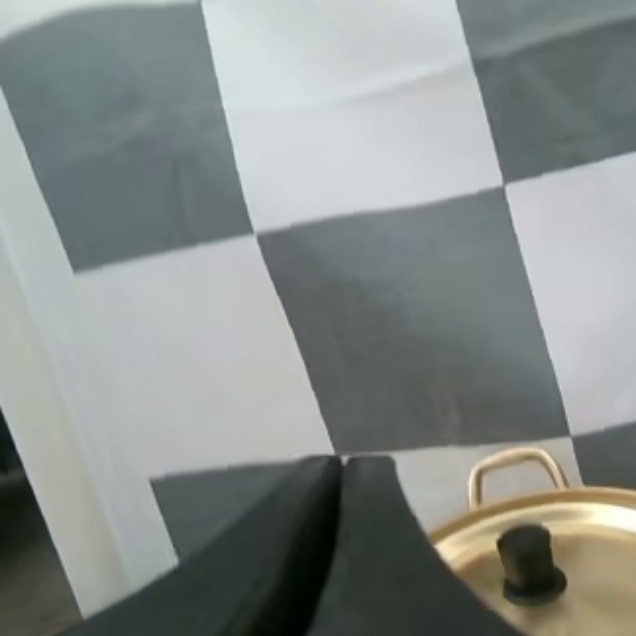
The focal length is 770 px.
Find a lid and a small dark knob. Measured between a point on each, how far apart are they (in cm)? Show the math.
Lid: at (619, 580), depth ≈ 33.0 cm
Small dark knob: at (530, 576), depth ≈ 32.0 cm
Gap across the image ≈ 4.0 cm
Depth gap = 33.0 − 32.0 = 1.0 cm
Distance = √(gap across the image² + depth gap²) = √(4.0² + 1.0²) = 4.1 cm
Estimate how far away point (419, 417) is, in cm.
49.1
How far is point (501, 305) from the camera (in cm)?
48.2
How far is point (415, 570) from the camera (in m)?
0.079
